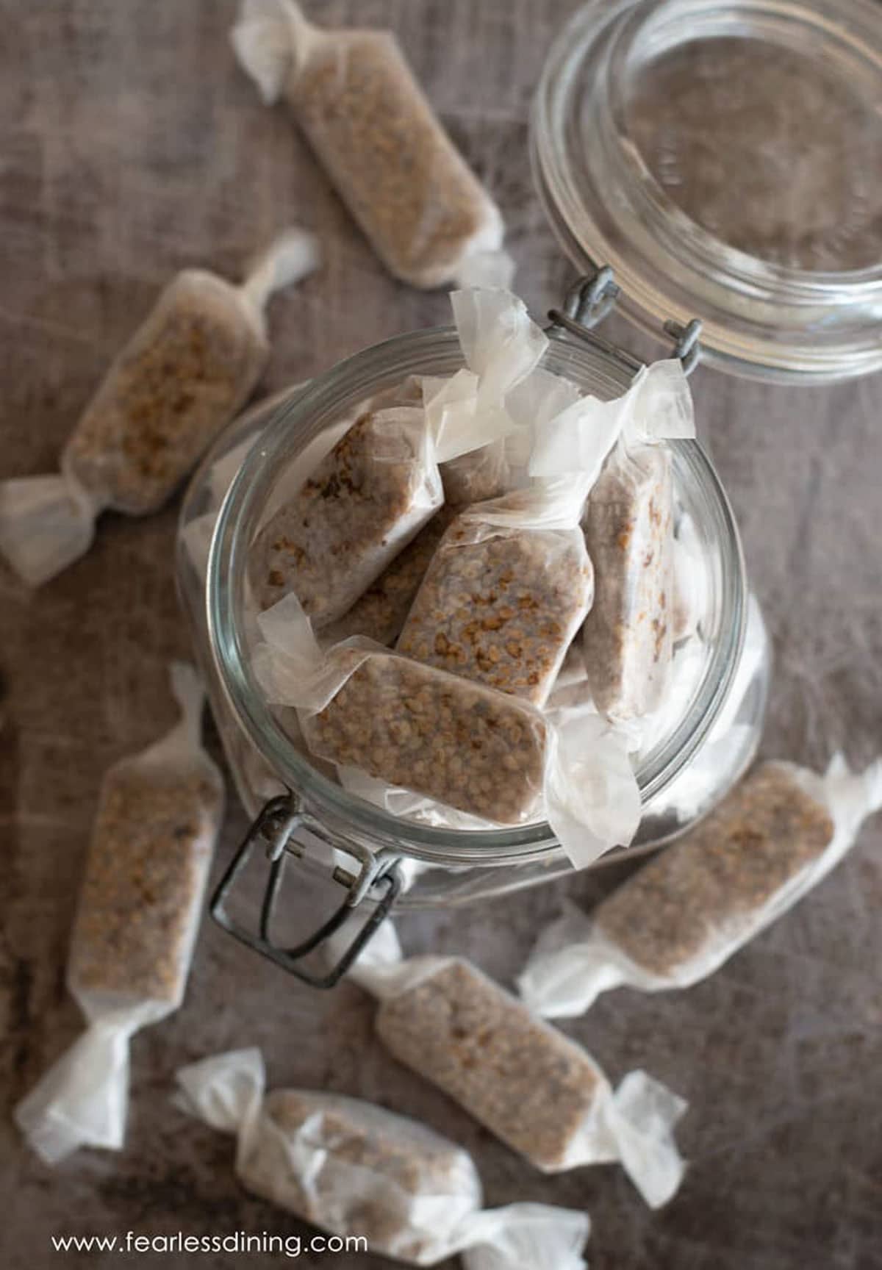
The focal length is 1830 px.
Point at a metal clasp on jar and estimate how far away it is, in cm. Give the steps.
Pixel: (277, 854)
Endpoints: (242, 846), (374, 933)
Span in pixels = sqrt((374 - 242)**2 + (933 - 846)**2) = 158 px
Actual span ~ 3.0 cm
Distance from the camera = focal length * actual span / span in pixels = 1830 * 3.0 / 158 = 34.7 cm
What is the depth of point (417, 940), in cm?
44.8
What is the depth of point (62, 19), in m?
0.457
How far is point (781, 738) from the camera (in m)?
0.456
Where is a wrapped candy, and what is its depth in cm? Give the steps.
Pixel: (130, 926)
Endpoints: (61, 1158), (195, 675)
Span in pixels = sqrt((195 - 61)**2 + (1158 - 675)**2) = 501 px
Actual span ~ 11.8 cm
Distance from the camera = focal length * actual span / span in pixels = 1830 * 11.8 / 501 = 43.1 cm
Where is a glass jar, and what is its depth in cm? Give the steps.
Pixel: (356, 823)
Endpoints: (209, 686), (763, 645)
Span in pixels = sqrt((763 - 209)**2 + (686 - 645)**2) = 556 px
Actual span ~ 10.6 cm
Distance from the camera = focal length * actual span / span in pixels = 1830 * 10.6 / 556 = 34.9 cm
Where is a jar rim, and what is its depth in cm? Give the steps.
Pixel: (233, 608)
Endpoints: (221, 509), (721, 708)
Span in pixels = sqrt((721 - 221)**2 + (708 - 509)**2) = 538 px
Actual span ~ 10.1 cm
Distance from the camera = focal length * actual span / span in pixels = 1830 * 10.1 / 538 = 34.4 cm
